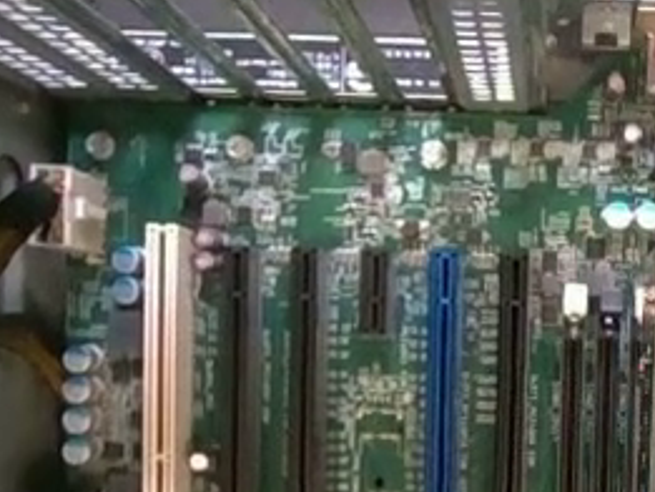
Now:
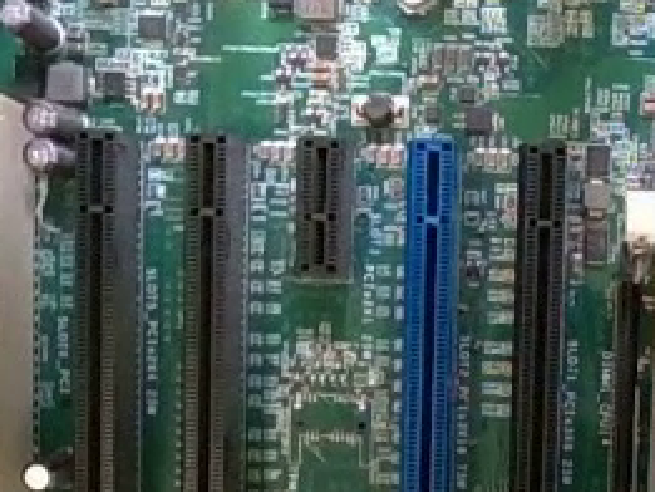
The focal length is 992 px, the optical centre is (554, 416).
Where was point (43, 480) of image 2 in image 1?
[202, 463]
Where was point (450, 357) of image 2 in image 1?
[456, 386]
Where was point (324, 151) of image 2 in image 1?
[378, 258]
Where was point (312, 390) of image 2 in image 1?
[368, 406]
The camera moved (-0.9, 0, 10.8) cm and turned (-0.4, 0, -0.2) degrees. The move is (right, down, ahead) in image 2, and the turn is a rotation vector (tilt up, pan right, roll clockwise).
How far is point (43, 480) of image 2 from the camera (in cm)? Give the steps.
Match in image 1: (202, 463)
Lens distortion: small
Corrected for the turn = (202, 463) rotated by (0.4, 0, 0.2) degrees = (202, 455)
Shift in x = 202 - 43 = 159 px
Pixels from centre = 202 - 554 = -352 px
Depth = (focal length × move right - pixels from centre × move ahead) / shift = (992 × (-0.9) - (-352) × 10.8) / 159 = (-892.8 - (-3801.6)) / 159 = 2908.8 / 159 = 18.3 cm
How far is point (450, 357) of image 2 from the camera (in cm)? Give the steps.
Match in image 1: (456, 386)
Lens distortion: small
Corrected for the turn = (456, 386) rotated by (0.4, 0, 0.2) degrees = (456, 379)
Shift in y = 379 - 357 = 22 px
Pixels from centre = 379 - 416 = -37 px
Depth = (focal length × move down - pixels from centre × move ahead) / shift = (992 × 0 - (-37) × 10.8) / 22 = (0 - (-399.6)) / 22 = 399.6 / 22 = 18.2 cm
